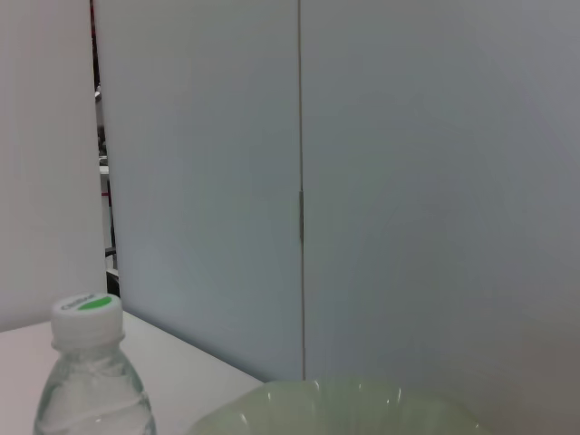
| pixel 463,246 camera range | 386 millimetres |
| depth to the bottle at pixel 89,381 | 264 millimetres |
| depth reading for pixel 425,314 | 418 millimetres |
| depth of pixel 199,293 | 669 millimetres |
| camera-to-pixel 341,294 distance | 483 millimetres |
